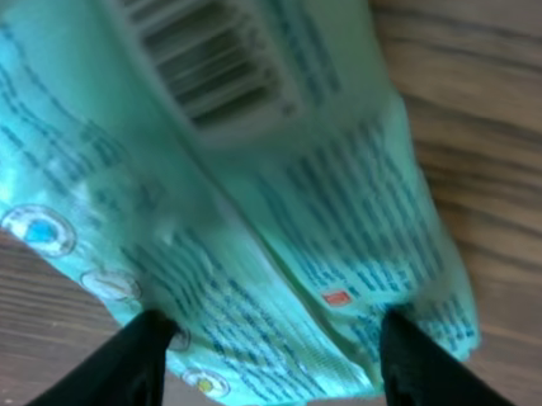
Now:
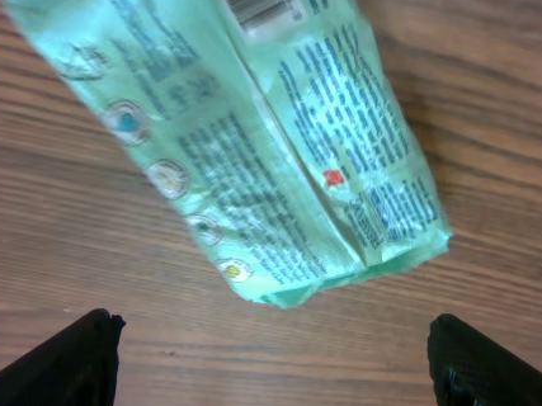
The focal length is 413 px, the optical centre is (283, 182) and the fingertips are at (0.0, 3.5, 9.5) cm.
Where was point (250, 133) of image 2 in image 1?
[219, 250]
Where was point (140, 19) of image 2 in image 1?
[27, 97]
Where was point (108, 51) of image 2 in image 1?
out of view
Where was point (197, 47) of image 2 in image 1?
[124, 140]
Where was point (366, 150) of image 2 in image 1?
[386, 274]
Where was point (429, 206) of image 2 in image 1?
[463, 323]
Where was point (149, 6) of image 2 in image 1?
[37, 81]
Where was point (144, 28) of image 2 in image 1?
[36, 110]
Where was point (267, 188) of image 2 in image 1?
[246, 309]
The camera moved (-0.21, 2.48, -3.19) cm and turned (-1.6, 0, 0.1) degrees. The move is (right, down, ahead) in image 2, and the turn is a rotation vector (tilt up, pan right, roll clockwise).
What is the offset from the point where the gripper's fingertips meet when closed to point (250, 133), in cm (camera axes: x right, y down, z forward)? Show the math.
Same point in image 1: (219, 250)
Lens distortion: small
With the camera's turn undone = (219, 250) rotated by (1.6, 0, -0.1) degrees = (219, 238)
Disparity in y = 238 − 133 = 105 px
Pixels from centre = 238 − 182 = 56 px
Depth = (focal length × move down − pixels from centre × move ahead) / disparity = (413 × 2.48 − 56 × (-3.19)) / 105 = (1024.24 − (-178.64)) / 105 = 1202.88 / 105 = 11.5 cm
Right of the camera = (x − centre x) × depth / focal length = (250 − 283) × 11.5 / 413 = -0.9 cm
Down from the camera = (y − centre y) × depth / focal length = (133 − 182) × 11.5 / 413 = -1.4 cm
From the fingertips = (right, down, depth) − fingertips = (-0.9, -1.4, 11.5) − (0.0, 3.5, 9.5) = (-0.9, -4.9, 2.0) cm
Between the fingers? no
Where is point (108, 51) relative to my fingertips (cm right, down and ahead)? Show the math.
Same point in image 1: out of view, so can't triangulate
Depth by eye ≈ 10.0 cm
Right of the camera = (x − centre x) × depth / focal length = (108 − 283) × 10.0 / 413 = -4.2 cm
Down from the camera = (y − centre y) × depth / focal length = (51 − 182) × 10.0 / 413 = -3.2 cm
From the fingertips = (right, down, depth) − fingertips = (-4.2, -3.2, 10.0) − (0.0, 3.5, 9.5) = (-4.2, -6.7, 0.5) cm
Between the fingers? no
